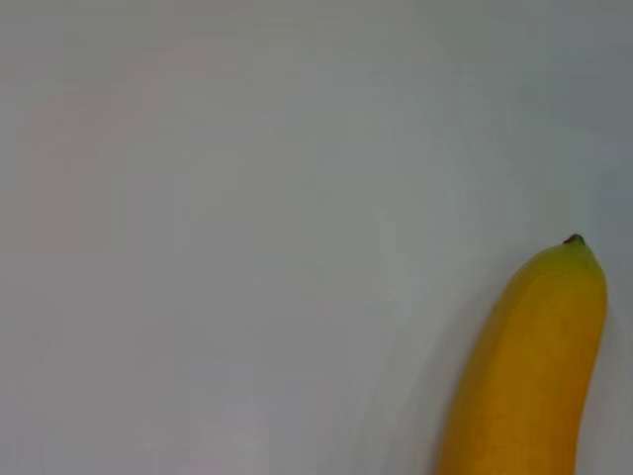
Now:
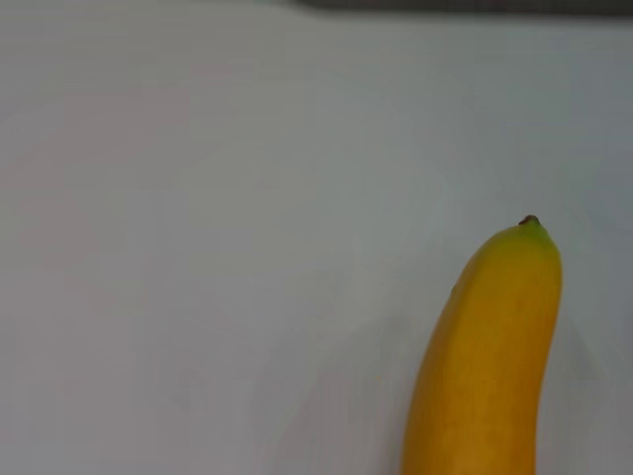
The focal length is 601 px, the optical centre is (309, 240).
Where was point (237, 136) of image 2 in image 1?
[188, 36]
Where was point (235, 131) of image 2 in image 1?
[186, 31]
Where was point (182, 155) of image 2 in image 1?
[127, 60]
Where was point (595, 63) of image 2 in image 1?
out of view
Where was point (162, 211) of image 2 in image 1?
[107, 120]
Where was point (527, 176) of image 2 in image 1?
[509, 66]
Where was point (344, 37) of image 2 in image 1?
out of view
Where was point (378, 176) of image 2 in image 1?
[345, 73]
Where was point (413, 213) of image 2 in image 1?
[385, 110]
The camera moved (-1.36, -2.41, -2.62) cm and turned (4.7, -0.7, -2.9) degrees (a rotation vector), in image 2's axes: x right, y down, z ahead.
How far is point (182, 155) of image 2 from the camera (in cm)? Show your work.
Same point in image 1: (127, 60)
Lens distortion: small
With the camera's turn undone = (127, 60) rotated by (-4.7, 0.7, 2.9) degrees = (147, 105)
Shift in y = 105 - 155 = -50 px
Pixels from centre = 105 - 240 = -135 px
Depth = (focal length * move down - pixels from centre * move ahead) / shift = (601 * (-2.41) - (-135) * (-2.62)) / (-50) = (-1448.41 - 353.7) / (-50) = -1802.11 / (-50) = 36.0 cm
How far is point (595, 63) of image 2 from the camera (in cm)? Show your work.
Same point in image 1: out of view, so can't triangulate
Depth by eye: about 42.5 cm
